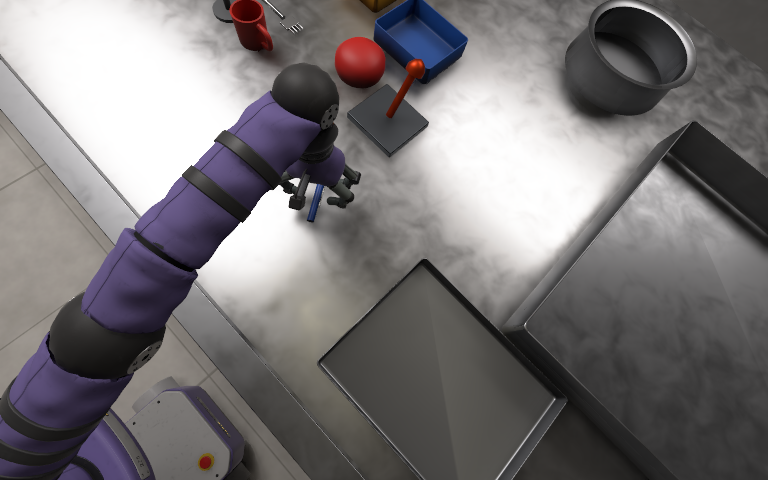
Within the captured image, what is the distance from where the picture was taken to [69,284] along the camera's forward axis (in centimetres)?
143.3

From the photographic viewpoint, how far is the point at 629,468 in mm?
607

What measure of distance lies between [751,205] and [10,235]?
96.00 inches

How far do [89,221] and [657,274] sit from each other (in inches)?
78.13

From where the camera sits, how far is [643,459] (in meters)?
0.565

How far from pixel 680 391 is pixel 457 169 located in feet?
1.928

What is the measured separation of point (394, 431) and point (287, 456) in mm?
991

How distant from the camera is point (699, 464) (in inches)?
24.44

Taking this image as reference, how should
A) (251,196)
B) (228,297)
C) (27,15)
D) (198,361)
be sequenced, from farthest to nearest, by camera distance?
(198,361) > (27,15) > (228,297) > (251,196)

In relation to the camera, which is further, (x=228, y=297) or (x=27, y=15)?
(x=27, y=15)

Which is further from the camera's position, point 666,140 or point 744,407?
point 666,140

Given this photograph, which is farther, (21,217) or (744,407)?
(21,217)

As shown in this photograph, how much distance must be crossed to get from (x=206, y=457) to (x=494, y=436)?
3.099 feet

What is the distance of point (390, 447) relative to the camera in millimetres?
542

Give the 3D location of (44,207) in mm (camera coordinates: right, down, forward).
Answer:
(-1443, -138, 1514)

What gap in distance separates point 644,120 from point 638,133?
0.152 ft

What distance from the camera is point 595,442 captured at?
0.614 metres

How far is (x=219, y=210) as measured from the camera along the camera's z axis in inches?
13.97

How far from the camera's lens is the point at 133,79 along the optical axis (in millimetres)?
721

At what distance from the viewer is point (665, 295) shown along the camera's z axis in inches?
28.14

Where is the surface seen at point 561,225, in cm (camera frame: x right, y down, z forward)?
(36.8, -3.0, 73.9)

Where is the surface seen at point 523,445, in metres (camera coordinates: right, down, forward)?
(0.232, 0.342, 0.592)

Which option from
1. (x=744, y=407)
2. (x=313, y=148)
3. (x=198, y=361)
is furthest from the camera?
(x=198, y=361)
